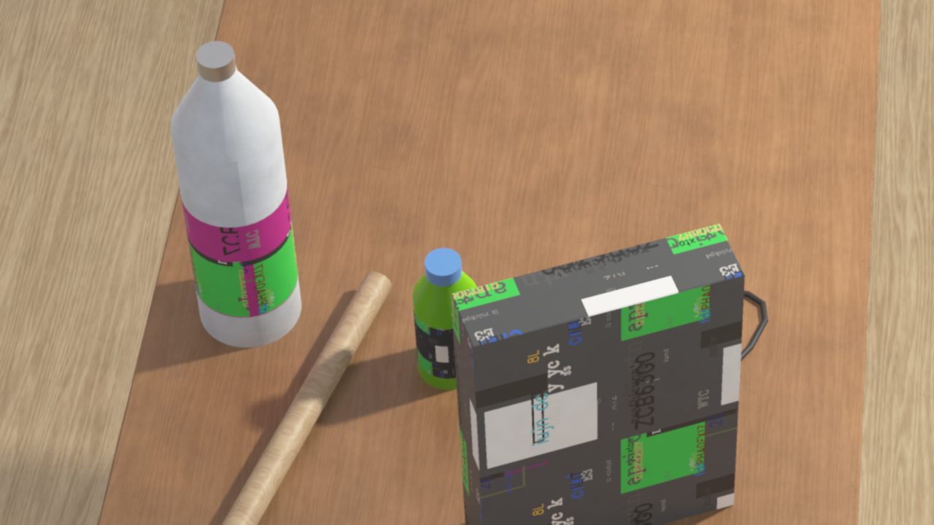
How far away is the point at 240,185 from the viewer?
2479mm

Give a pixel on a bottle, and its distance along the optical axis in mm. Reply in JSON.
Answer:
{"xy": [438, 316], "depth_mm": 2523}

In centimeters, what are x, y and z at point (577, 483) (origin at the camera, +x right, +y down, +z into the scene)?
(8.7, 17.3, 241.6)

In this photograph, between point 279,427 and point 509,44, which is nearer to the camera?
point 279,427

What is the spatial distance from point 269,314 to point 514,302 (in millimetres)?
388

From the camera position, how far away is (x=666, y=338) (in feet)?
7.594

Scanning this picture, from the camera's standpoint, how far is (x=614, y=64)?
283.7 cm

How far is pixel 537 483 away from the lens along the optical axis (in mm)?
2400

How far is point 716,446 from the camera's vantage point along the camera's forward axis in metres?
2.437

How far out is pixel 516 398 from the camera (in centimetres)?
231.2

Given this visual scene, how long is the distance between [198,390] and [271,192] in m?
0.202

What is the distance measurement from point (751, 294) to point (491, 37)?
1.293 ft

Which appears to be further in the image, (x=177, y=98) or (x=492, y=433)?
(x=177, y=98)

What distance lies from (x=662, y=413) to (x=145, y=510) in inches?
17.56

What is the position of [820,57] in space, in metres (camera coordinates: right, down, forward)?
(0.325, -0.188, 2.833)

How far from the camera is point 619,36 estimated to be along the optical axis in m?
2.861

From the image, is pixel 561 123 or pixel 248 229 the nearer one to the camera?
pixel 248 229

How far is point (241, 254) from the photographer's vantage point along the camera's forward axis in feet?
8.333
